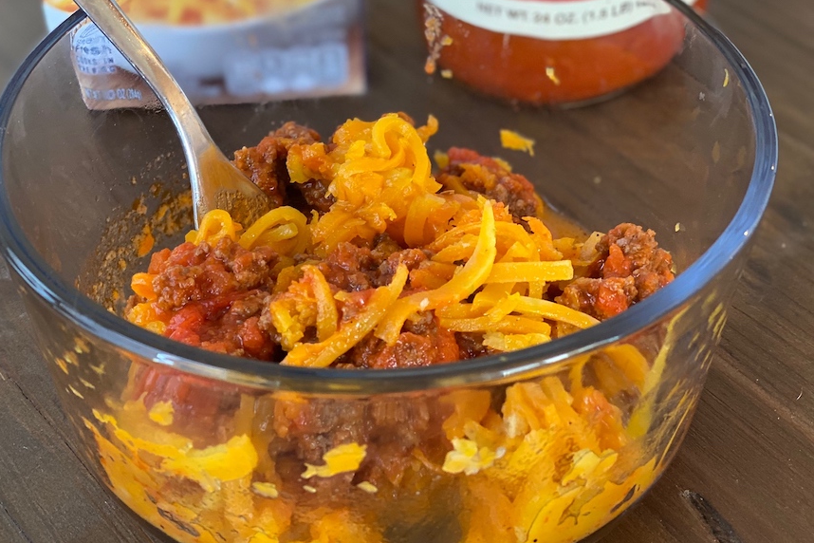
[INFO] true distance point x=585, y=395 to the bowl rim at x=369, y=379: 51mm
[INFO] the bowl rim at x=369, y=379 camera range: 321mm
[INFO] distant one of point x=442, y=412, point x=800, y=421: point x=800, y=421
